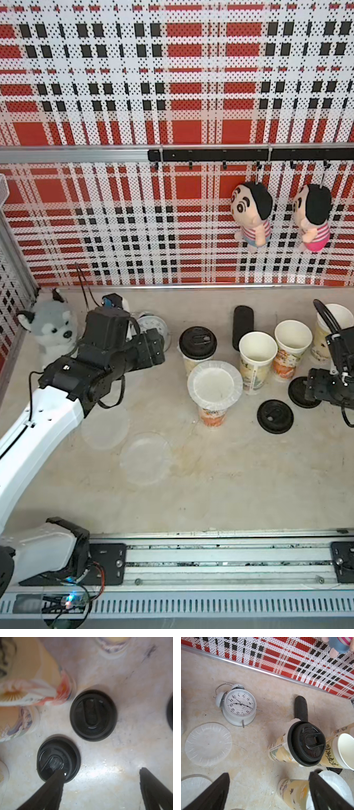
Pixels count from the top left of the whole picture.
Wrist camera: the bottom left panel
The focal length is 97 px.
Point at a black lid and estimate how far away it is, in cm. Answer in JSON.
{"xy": [59, 759], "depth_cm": 18.3}
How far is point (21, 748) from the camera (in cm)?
21.0
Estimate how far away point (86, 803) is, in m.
0.204
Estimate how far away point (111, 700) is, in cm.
17.3
